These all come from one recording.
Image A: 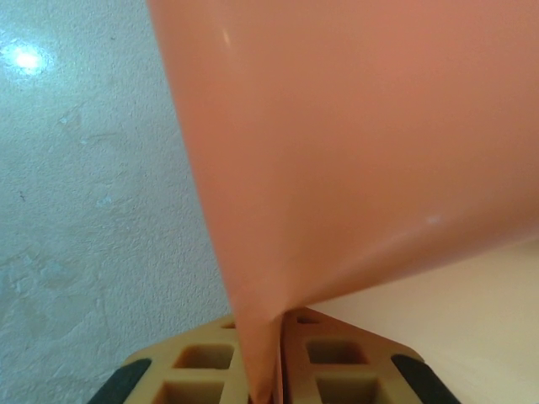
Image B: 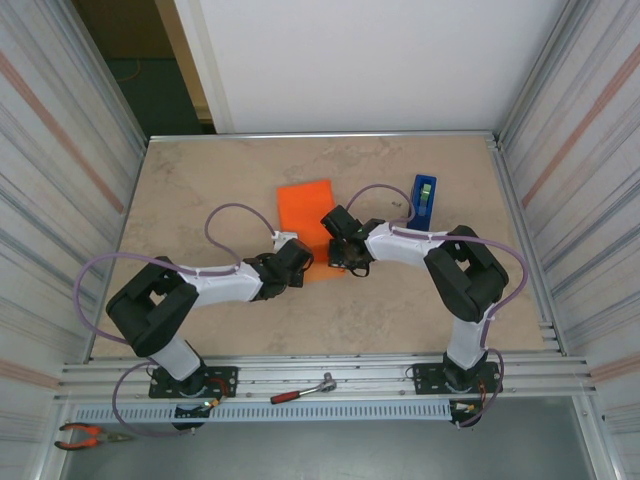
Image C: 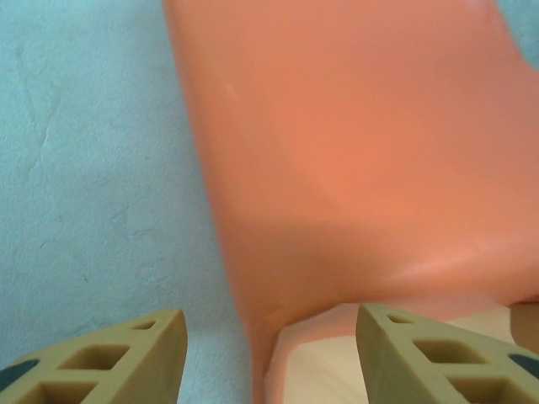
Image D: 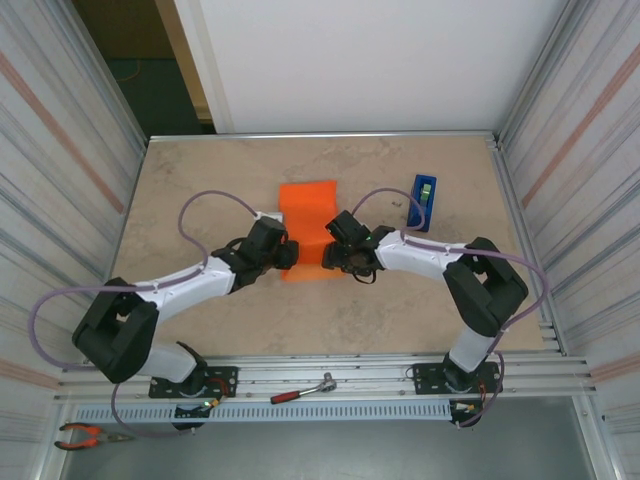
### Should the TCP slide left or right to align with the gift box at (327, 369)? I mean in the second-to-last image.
Right!

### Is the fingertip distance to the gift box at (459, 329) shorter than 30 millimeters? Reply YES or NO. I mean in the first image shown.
NO

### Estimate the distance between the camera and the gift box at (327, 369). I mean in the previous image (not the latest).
I'd say 163 millimeters.

